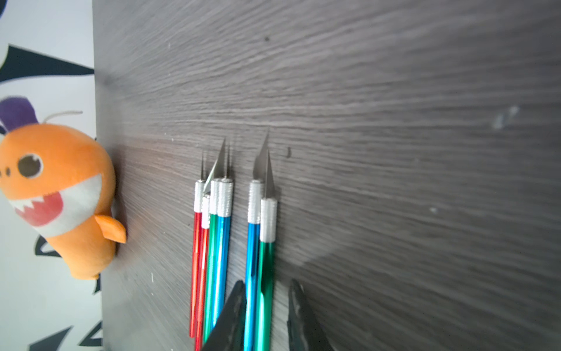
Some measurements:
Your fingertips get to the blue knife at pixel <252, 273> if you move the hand 1 cm to the left, 0 cm up and 1 cm forward.
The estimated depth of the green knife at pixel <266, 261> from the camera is 10 cm.
